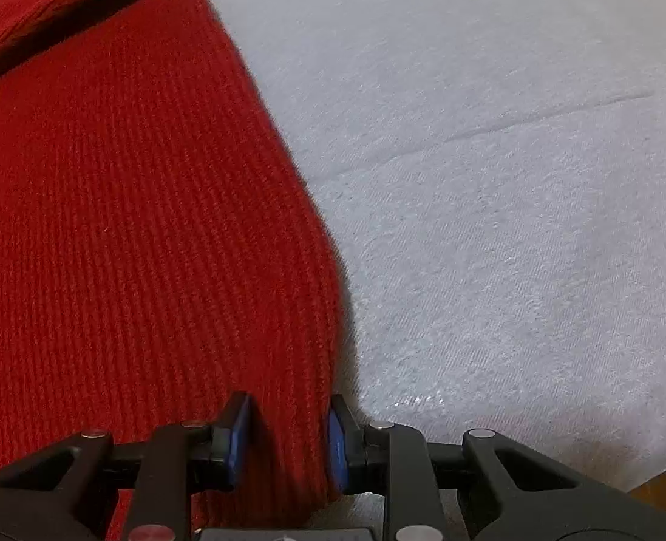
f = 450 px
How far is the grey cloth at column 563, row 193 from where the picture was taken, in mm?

194 mm.

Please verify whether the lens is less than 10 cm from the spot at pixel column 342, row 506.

Nope.

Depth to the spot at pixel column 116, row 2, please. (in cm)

27 cm.

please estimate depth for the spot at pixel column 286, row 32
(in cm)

26 cm.

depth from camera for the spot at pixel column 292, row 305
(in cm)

16 cm.

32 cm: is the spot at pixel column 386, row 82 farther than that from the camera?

Nope.

